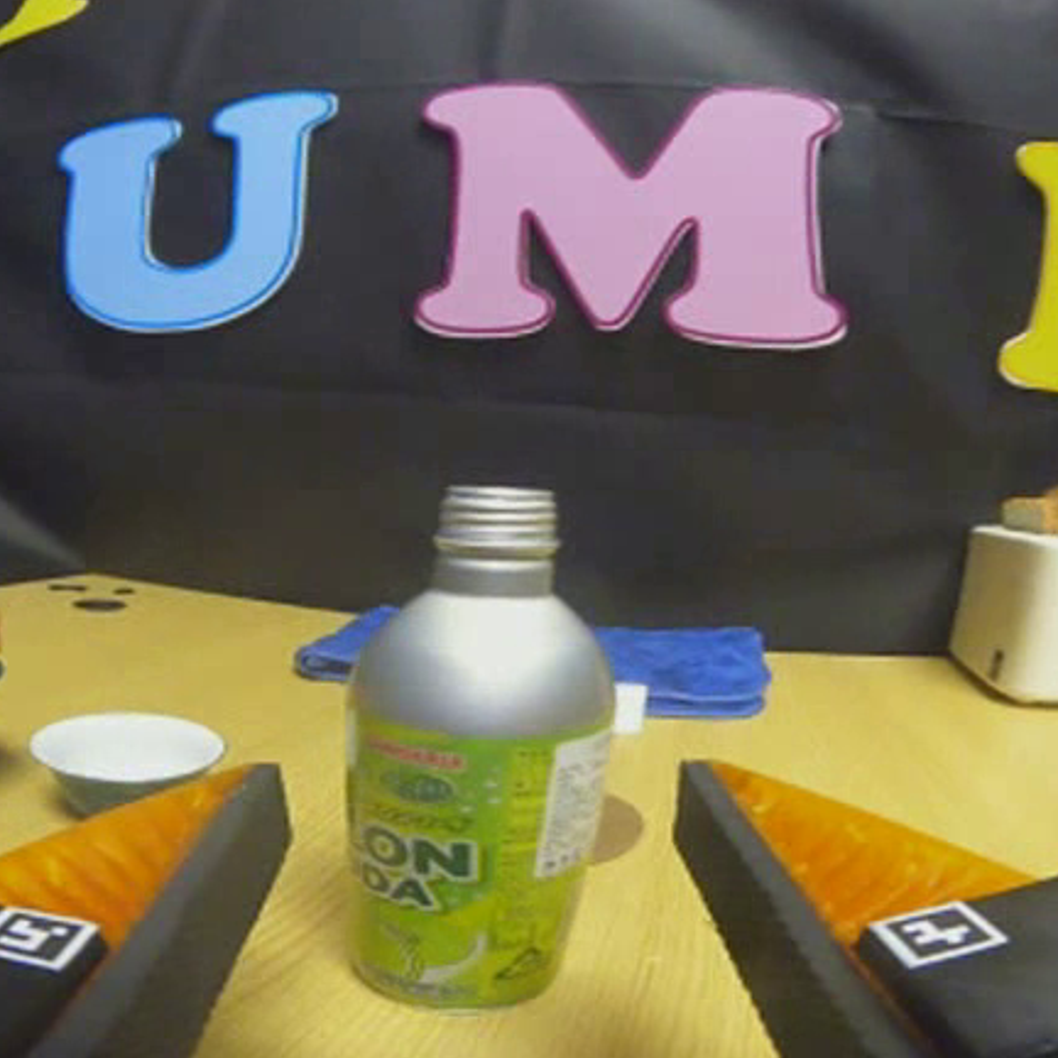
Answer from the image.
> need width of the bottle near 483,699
Maybe 60 millimeters.
